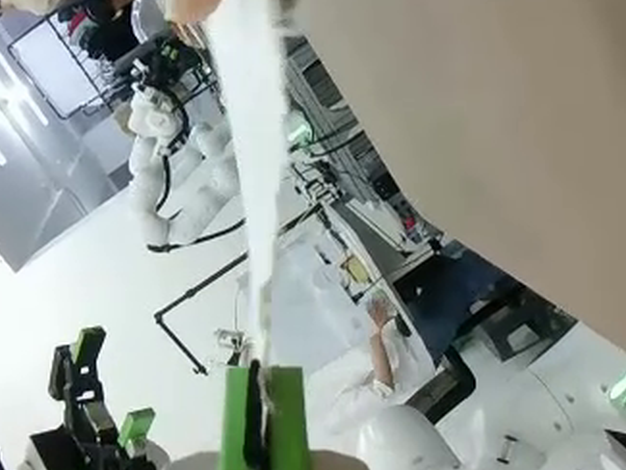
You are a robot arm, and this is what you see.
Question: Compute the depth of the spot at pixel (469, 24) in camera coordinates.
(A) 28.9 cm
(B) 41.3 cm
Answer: B

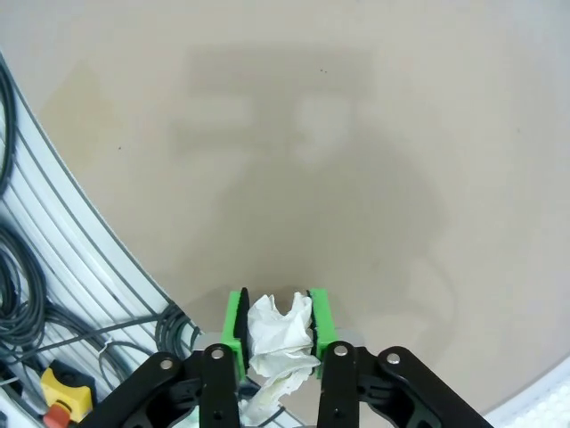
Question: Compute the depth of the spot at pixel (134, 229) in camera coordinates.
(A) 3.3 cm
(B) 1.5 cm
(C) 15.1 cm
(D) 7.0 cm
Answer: C

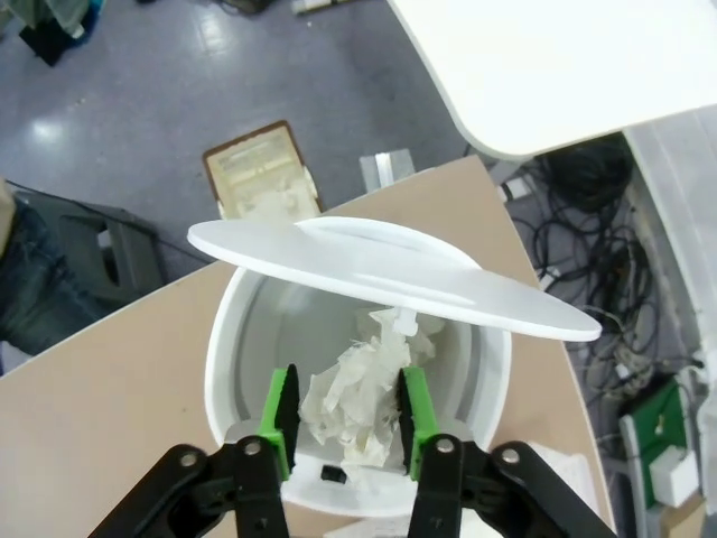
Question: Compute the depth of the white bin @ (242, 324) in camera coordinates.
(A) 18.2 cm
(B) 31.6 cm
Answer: A

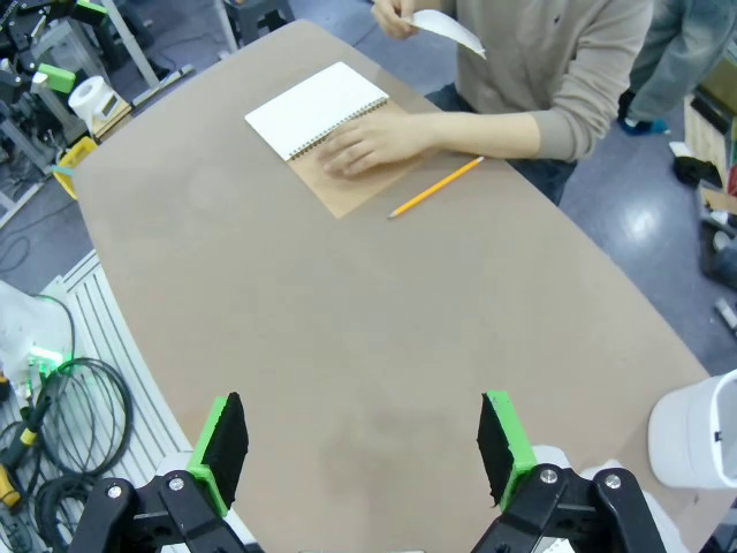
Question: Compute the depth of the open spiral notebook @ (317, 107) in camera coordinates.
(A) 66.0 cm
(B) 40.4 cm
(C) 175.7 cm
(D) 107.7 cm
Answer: A

